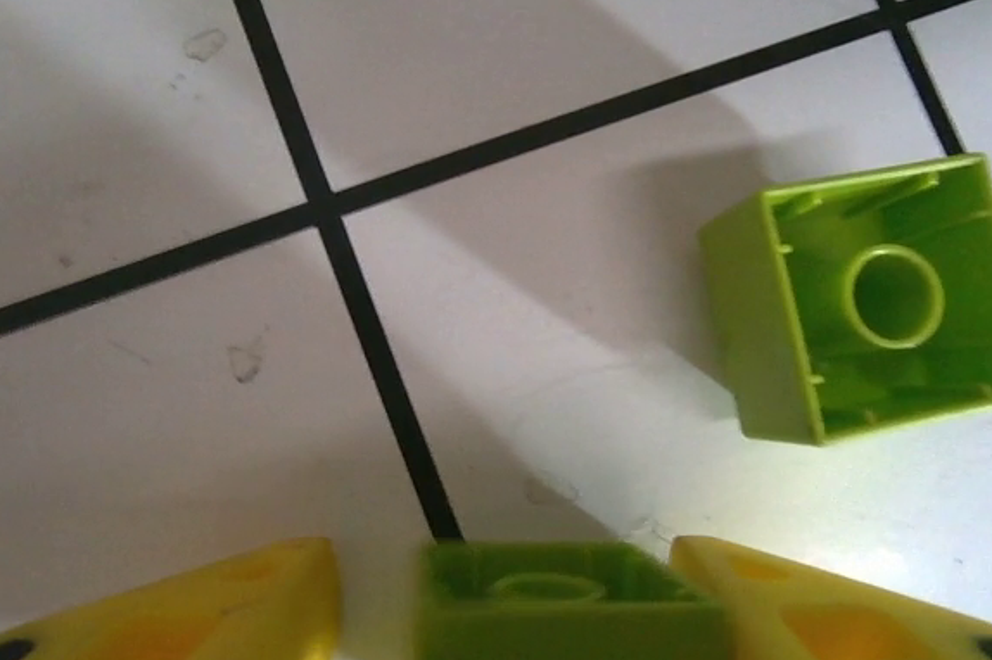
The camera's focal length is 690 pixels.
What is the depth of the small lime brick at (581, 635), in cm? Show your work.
Physical size ≈ 3.2 cm
Edges: (417, 635), (728, 635)
Apparent size = 728 − 417 = 311 px
Depth = focal length × physical size ÷ apparent size = 690 × 3.2 ÷ 311 = 7.1 cm
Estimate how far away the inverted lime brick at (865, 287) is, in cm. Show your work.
Physical size ≈ 3.2 cm
Edges: (840, 176), (897, 423)
Apparent size = √((897 − 840)² + (423 − 176)²) = 253 px
Depth = focal length × physical size ÷ apparent size = 690 × 3.2 ÷ 253 = 8.7 cm
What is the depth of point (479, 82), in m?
0.105
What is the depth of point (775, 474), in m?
0.103
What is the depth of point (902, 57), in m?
0.114
